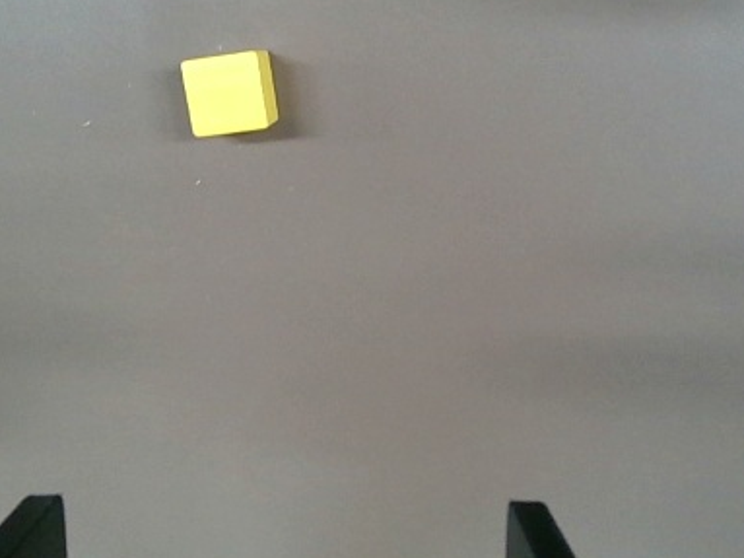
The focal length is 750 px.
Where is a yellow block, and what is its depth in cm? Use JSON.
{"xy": [232, 98], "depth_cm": 47.6}
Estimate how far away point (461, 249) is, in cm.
54.3
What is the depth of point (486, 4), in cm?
49.9
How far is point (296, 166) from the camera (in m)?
0.54
